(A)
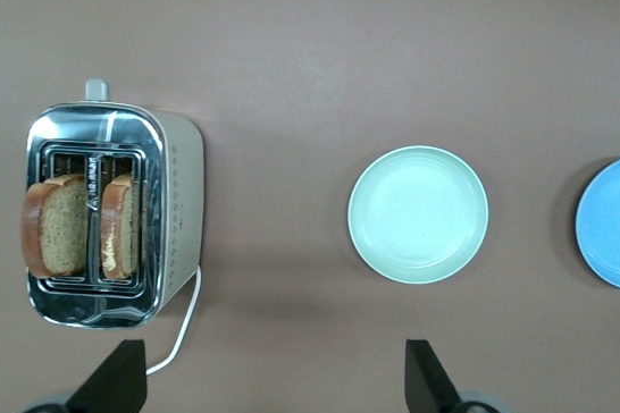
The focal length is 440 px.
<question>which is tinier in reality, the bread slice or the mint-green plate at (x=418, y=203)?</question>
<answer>The bread slice</answer>
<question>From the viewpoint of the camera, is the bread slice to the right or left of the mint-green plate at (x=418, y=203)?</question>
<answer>Left</answer>
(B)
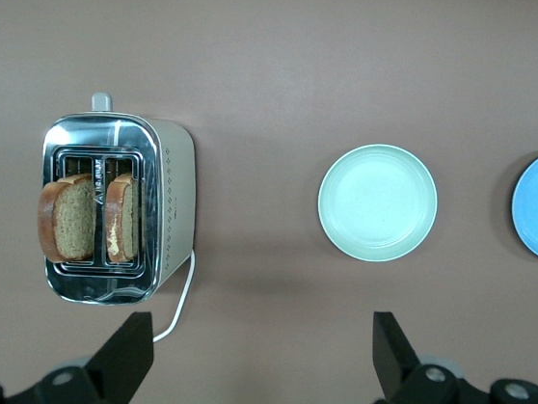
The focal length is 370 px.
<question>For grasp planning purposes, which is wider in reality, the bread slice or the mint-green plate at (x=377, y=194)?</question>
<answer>The mint-green plate</answer>
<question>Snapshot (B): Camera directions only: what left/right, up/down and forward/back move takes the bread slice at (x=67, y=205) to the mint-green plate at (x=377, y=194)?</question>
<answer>Right: 0.420 m, up: 0.005 m, forward: 0.190 m</answer>
